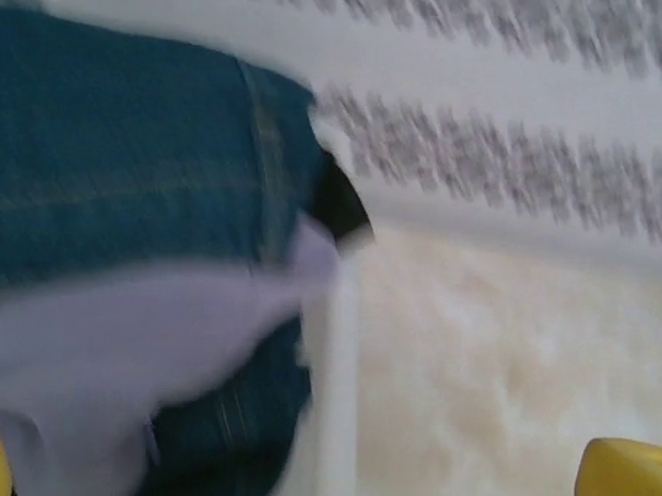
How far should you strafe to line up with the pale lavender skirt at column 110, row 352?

Left 0.068 m.

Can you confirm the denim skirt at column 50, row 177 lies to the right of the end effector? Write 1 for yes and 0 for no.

0

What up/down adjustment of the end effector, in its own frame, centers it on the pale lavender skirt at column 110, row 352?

Down 0.054 m.

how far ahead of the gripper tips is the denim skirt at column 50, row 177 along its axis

~0.145 m.

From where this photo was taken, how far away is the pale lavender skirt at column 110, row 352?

~0.213 m.

